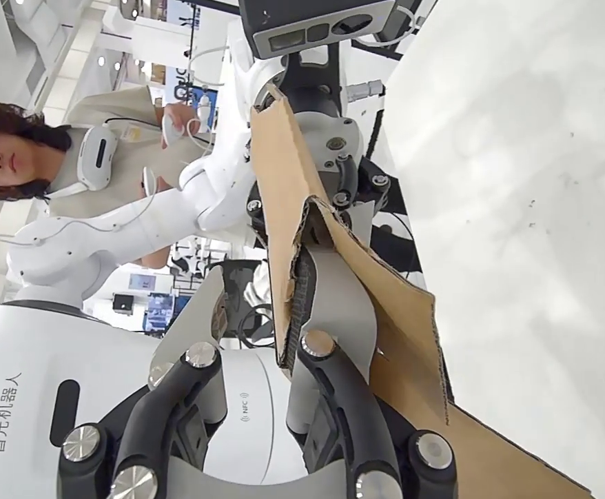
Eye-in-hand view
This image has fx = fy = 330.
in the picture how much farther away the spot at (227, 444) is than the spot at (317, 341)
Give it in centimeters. Around 33.1 centimeters.
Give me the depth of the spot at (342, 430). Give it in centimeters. Around 6.8 centimeters.
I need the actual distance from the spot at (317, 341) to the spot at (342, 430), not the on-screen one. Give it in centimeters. Around 2.3 centimeters.
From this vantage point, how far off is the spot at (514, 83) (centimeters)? Around 36.4 centimeters.
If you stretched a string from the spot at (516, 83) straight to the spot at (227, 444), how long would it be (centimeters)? Around 54.6 centimeters.
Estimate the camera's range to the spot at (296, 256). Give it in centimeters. Around 12.4 centimeters.
